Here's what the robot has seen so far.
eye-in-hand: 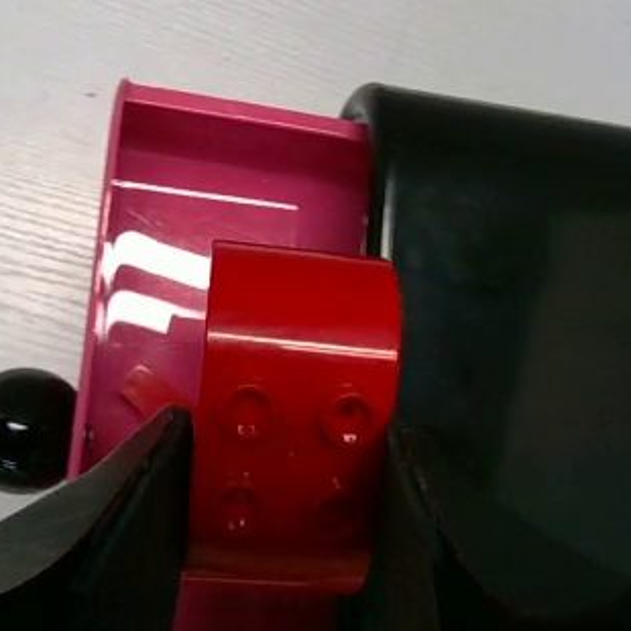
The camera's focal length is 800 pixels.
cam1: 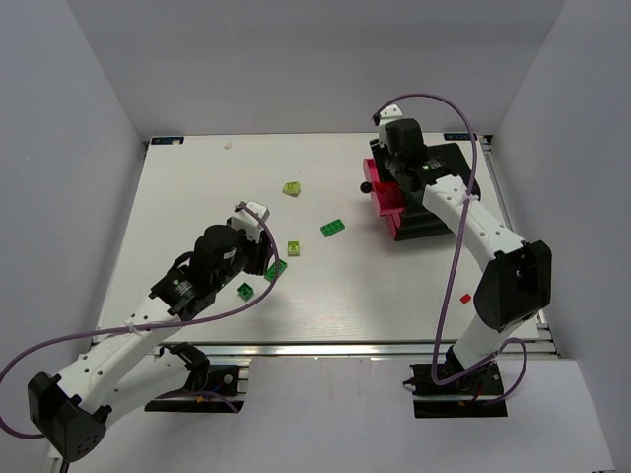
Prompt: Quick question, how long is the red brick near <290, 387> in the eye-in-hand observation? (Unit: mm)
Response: 57

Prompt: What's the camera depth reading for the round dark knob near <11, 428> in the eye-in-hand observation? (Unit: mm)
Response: 185

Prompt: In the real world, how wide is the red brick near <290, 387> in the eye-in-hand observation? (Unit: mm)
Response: 31

